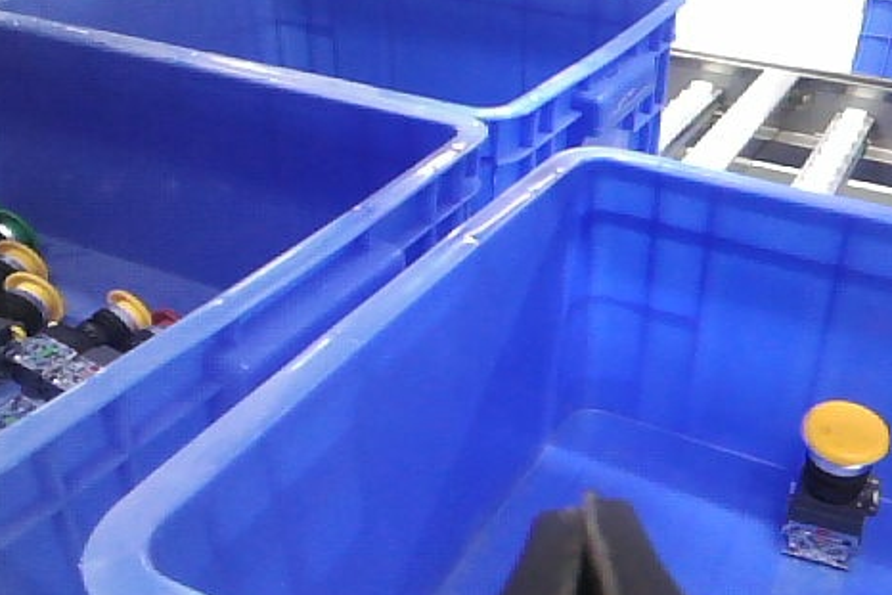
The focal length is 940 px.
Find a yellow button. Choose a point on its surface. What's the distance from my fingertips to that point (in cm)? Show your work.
Where the fingertips would meet: at (590, 577), depth ≈ 11.7 cm
Yellow button: at (847, 435), depth ≈ 42.2 cm
Ahead = object depth - fingertip depth = 42.2 - 11.7 = 30.5 cm
Right of the fingertips ≈ 12.2 cm
Down from the fingertips ≈ 2.0 cm
Straight-line distance = sqrt(ahead^2 + right^2 + down^2) = sqrt(30.5^2 + 12.2^2 + 2.0^2) = 32.9 cm
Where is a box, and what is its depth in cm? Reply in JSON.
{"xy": [630, 331], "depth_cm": 51.3}
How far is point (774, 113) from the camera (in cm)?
101.7
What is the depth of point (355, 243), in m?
0.405
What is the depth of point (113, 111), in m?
0.581
